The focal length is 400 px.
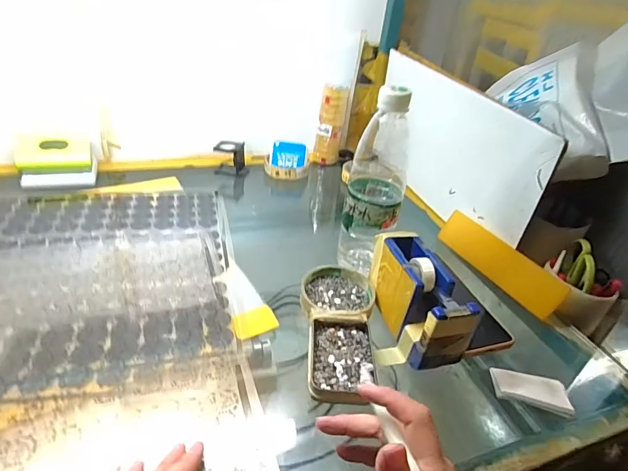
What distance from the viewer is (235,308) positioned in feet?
1.43

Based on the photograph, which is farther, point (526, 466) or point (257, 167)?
point (257, 167)

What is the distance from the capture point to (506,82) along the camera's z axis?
630 mm

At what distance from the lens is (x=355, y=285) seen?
0.48 meters

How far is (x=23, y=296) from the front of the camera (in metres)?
0.41

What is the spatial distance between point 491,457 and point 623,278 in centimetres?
32.5

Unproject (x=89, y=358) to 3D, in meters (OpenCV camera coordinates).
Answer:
(-0.204, 0.112, 0.362)

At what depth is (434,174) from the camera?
674 millimetres

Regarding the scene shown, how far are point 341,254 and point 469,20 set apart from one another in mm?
605

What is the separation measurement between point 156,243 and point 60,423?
24.8 cm

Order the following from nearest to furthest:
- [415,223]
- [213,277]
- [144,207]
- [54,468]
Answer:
[54,468]
[213,277]
[144,207]
[415,223]

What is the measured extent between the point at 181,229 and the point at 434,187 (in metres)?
0.41

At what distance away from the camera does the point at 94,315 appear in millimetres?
404

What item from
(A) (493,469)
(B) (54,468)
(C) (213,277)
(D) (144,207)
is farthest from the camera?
(D) (144,207)

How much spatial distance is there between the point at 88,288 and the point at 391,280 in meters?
0.33

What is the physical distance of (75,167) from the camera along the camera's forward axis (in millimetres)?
624

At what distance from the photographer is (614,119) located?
0.49 meters

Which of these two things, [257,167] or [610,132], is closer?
[610,132]

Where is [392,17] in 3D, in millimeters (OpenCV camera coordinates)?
(145, -403, 740)

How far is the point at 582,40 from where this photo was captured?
1.827ft

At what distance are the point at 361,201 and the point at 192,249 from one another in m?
0.23

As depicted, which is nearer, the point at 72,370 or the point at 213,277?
the point at 72,370

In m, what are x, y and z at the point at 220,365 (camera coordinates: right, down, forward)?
(-0.087, 0.121, 0.371)
